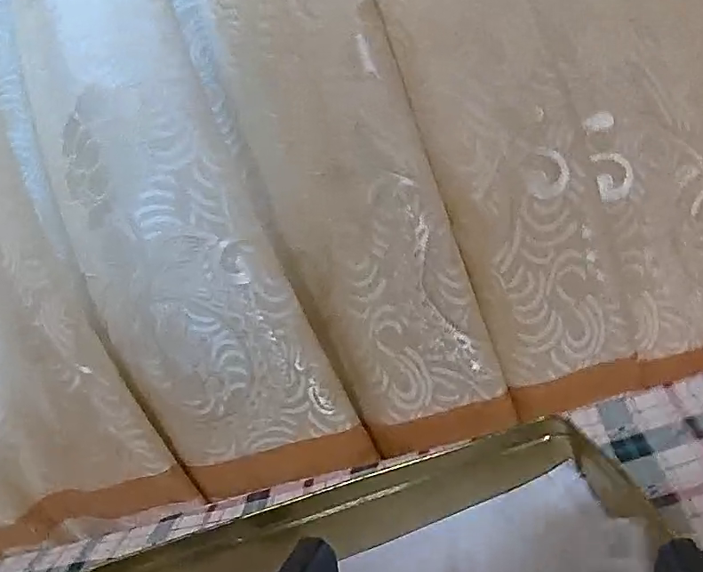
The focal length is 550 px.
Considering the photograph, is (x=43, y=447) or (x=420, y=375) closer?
(x=420, y=375)

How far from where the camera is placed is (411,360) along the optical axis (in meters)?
0.34

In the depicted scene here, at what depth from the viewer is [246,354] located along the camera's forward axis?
1.127ft

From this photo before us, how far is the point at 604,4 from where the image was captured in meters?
0.25

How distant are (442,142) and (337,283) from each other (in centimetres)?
10.4

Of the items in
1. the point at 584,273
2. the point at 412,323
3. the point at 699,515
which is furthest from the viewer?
the point at 412,323

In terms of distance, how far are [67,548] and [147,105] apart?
363 millimetres

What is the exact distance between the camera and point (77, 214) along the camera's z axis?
0.34m

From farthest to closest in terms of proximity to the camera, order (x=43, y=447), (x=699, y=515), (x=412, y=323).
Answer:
1. (x=43, y=447)
2. (x=412, y=323)
3. (x=699, y=515)

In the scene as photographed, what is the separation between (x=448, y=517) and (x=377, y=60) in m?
0.25

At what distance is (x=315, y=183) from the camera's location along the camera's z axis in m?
0.32

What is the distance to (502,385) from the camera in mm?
333

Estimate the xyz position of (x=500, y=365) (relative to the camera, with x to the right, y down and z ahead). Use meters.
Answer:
(0.093, 0.049, 0.331)

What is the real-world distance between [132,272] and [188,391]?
0.09 meters

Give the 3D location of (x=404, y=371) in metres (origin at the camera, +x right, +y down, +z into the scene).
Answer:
(0.033, 0.054, 0.339)

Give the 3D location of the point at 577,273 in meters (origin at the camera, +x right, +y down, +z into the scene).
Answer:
(0.131, -0.010, 0.301)

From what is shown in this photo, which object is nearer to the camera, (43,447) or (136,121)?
(136,121)

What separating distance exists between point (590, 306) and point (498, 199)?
8.7 cm

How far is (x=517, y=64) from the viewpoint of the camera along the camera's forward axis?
10.65 inches

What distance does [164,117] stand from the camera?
304mm

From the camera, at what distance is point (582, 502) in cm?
22.3

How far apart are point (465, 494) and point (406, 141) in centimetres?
19.1

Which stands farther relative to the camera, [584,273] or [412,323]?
[412,323]
